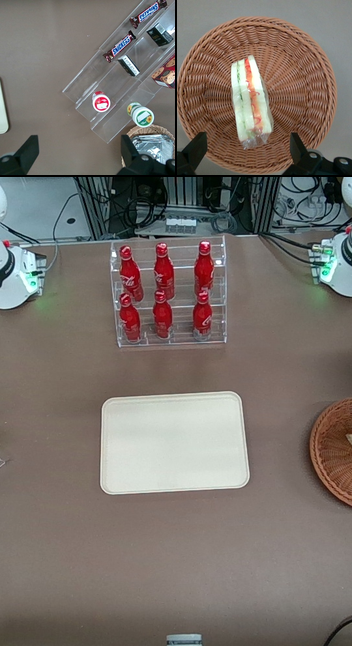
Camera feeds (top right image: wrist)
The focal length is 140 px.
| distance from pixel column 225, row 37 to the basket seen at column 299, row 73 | 16 centimeters |
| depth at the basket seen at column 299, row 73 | 29 centimeters |
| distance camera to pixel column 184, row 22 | 28 centimeters |
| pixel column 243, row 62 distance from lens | 26 centimeters |
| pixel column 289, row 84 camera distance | 29 centimeters |
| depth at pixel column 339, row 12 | 30 centimeters |
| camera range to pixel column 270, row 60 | 29 centimeters |
